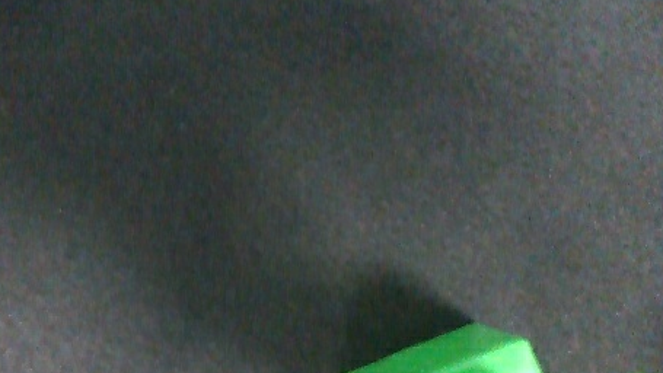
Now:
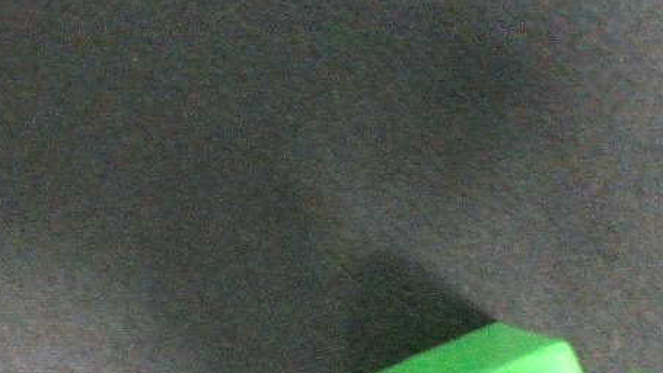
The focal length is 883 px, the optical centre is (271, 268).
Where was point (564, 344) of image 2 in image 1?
[526, 341]
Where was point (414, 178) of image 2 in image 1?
[407, 198]
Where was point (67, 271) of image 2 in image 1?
[108, 270]
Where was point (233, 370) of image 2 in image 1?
[248, 359]
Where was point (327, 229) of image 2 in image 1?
[331, 239]
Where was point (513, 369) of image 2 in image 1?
[483, 360]
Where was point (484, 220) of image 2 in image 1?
[466, 236]
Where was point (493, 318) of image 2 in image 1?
[472, 319]
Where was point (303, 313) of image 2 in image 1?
[309, 311]
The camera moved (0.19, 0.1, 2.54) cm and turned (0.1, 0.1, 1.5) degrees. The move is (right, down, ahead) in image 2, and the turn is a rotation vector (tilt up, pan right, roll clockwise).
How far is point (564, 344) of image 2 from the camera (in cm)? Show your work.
Match in image 1: (526, 341)
Lens distortion: small
With the camera's turn undone = (526, 341) rotated by (-0.1, -0.1, -1.5) degrees = (526, 336)
Parallax in x = 526 - 564 = -38 px
Pixels from centre = 526 - 271 = 255 px
Depth = (focal length * move right - pixels from centre * move ahead) / parallax = (883 * 0.19 - 255 * 2.54) / (-38) = (167.77 - 647.7) / (-38) = -479.93 / (-38) = 12.6 cm
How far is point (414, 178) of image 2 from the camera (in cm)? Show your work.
Match in image 1: (407, 198)
Lens distortion: small
With the camera's turn undone = (407, 198) rotated by (-0.1, -0.1, -1.5) degrees = (404, 196)
Parallax in y = 196 - 178 = 18 px
Pixels from centre = 196 - 268 = -72 px
Depth = (focal length * move down - pixels from centre * move ahead) / parallax = (883 * 0.1 - (-72) * 2.54) / 18 = (88.3 - (-182.88)) / 18 = 271.18 / 18 = 15.1 cm
